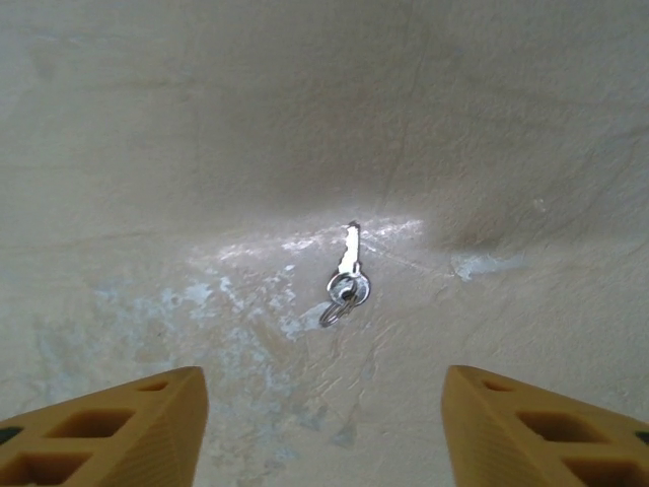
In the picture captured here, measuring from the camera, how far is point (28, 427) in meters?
0.066

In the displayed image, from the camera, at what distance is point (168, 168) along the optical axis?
4.96 inches

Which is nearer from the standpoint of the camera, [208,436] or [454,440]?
[454,440]

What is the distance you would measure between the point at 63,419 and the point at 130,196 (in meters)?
0.081

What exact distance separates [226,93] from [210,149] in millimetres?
18

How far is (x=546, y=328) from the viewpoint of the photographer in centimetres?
13.0

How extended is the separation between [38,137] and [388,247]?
0.390ft

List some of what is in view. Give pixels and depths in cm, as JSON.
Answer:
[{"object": "key", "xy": [348, 276], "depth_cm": 13.4}]

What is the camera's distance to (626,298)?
0.121 m

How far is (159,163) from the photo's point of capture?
0.126 m

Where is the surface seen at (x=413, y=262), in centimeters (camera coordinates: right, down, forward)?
(2.9, 0.7, 12.7)

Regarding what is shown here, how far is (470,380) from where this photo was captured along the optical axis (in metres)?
0.082

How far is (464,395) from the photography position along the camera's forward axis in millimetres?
81

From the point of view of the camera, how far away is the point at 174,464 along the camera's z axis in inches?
3.04

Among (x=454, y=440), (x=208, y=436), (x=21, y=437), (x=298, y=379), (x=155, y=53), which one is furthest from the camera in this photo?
(x=208, y=436)

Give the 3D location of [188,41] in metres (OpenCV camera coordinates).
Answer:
(-0.036, -0.054, 0.108)

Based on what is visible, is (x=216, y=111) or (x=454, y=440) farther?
(x=216, y=111)

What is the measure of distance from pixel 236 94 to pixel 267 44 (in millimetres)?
16
